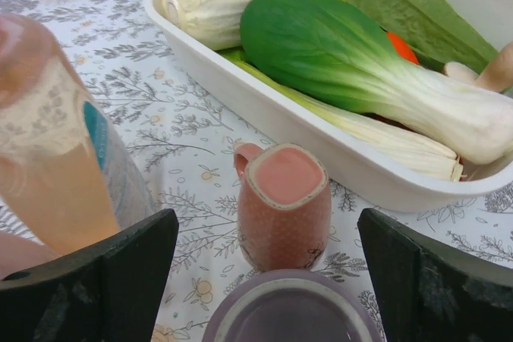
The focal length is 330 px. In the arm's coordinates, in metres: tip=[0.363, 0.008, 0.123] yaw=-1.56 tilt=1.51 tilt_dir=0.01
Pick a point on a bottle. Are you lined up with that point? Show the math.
Bottle: pixel (28, 127)
Where the gripper would land if lowered vertically: (270, 290)
Error right in the picture ≈ -0.090 m
Error up in the picture ≈ 0.015 m
Picture right, in the arm's axes = (cos(yaw), sin(yaw)) = (cos(-1.56), sin(-1.56)) = (0.011, -1.000)
Picture up, in the arm's axes = (-sin(yaw), cos(yaw)) = (1.000, 0.011)
Move = error right × picture right + error up × picture up = -0.090 × (0.011, -1.000) + 0.015 × (1.000, 0.011) = (0.014, 0.090) m
Goal = tip + move = (0.363, 0.008) + (0.014, 0.090) = (0.377, 0.098) m
Distance to move = √(0.014² + 0.090²) = 0.091 m
Lined up (within 0.02 m)? 0.091 ≥ 0.02, so no
